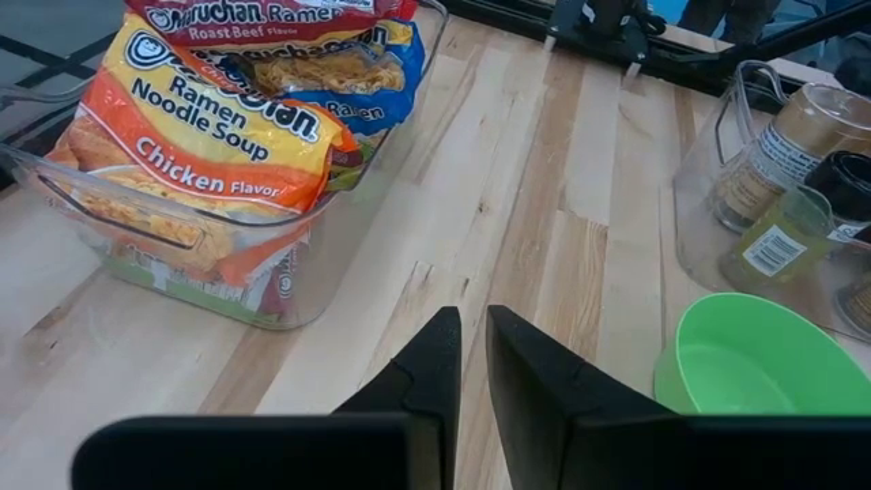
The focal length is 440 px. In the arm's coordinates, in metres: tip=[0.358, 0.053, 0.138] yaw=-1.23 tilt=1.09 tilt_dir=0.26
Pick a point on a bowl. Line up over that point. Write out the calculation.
Bowl: pixel (749, 368)
Where the gripper would land: (417, 487)
Error right in the picture ≈ 0.222 m
Error up in the picture ≈ 0.079 m
Picture right, in the arm's axes = (cos(yaw), sin(yaw)) = (cos(-1.23), sin(-1.23)) = (0.334, -0.942)
Picture up, in the arm's axes = (-sin(yaw), cos(yaw)) = (0.942, 0.334)
Move = error right × picture right + error up × picture up = 0.222 × (0.334, -0.942) + 0.079 × (0.942, 0.334) = (0.149, -0.183) m
Goal = tip + move = (0.358, 0.053) + (0.149, -0.183) = (0.507, -0.130) m
Distance to move = √(0.149² + (-0.183)²) = 0.236 m
Already lined up (within 0.02 m)? 0.236 ≥ 0.02, so no
